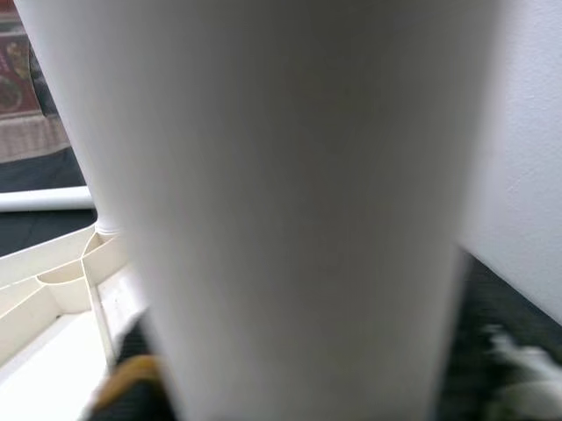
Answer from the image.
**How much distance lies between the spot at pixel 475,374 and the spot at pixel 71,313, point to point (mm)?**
I get 300 mm.

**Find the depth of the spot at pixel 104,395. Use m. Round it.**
The depth is 0.07 m.

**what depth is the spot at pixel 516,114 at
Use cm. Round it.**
Close to 26 cm.

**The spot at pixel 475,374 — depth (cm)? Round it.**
6 cm or so.

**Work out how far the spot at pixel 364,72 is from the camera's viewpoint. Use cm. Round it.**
Depth: 4 cm.

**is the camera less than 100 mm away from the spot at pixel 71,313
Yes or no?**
No

